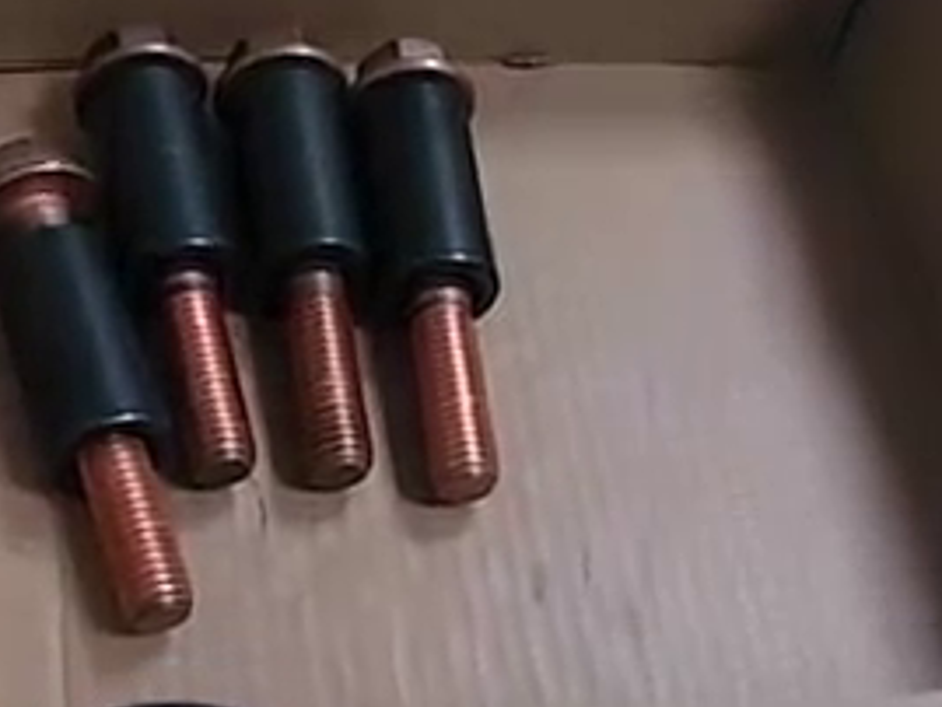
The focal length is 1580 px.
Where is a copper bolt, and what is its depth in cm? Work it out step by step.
Position in the image: (442, 330)
Edges: (440, 284), (465, 503)
Size in the image = sqrt((465 - 440)**2 + (503 - 284)**2) = 220 px
Actual size ~ 3.2 cm
Depth = focal length * actual size / size in the image = 1580 * 3.2 / 220 = 23.0 cm
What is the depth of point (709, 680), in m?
0.209
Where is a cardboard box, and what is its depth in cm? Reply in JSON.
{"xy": [901, 547], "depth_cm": 22.2}
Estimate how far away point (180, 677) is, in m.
0.204
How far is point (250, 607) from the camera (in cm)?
21.0
